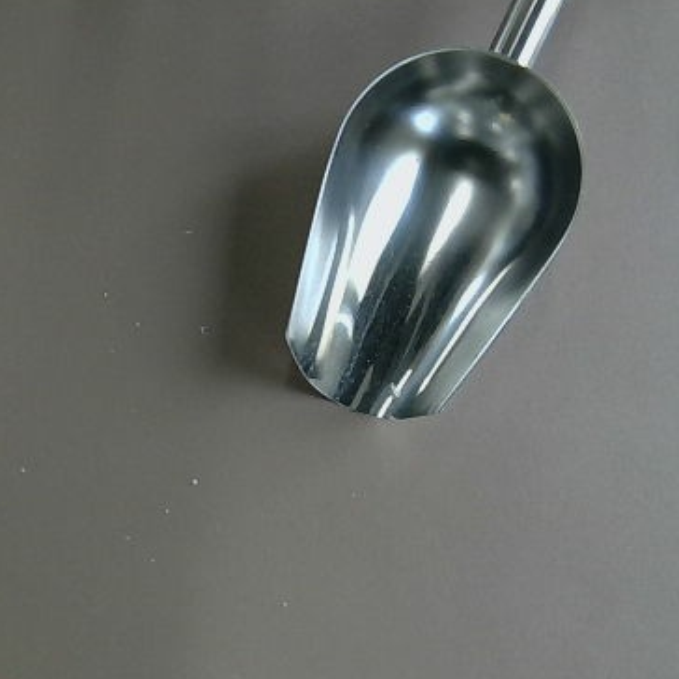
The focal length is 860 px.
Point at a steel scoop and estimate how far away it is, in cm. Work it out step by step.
Pixel: (446, 204)
Endpoints: (344, 122), (579, 184)
Apparent size = √((579 - 344)² + (184 - 122)²) = 243 px
Real size ≈ 9.4 cm
Depth = focal length · real size / apparent size = 860 · 9.4 / 243 = 33.3 cm
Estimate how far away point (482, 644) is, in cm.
35.2
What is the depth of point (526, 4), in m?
0.336
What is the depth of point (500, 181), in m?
0.351
